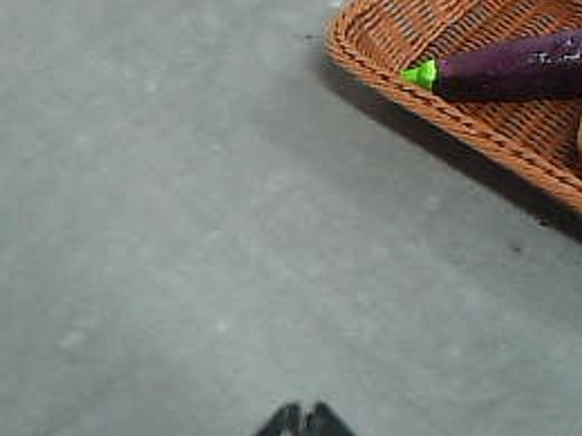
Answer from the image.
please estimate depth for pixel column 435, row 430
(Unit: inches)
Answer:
It's about 22in away.
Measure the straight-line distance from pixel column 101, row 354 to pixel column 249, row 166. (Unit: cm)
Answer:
Around 16cm, point to point.
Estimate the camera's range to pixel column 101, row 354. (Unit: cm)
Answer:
About 62cm from the camera.
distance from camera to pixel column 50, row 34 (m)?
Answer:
About 0.81m from the camera.
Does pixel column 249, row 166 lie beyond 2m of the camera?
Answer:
No.
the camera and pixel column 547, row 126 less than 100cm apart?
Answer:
Yes.
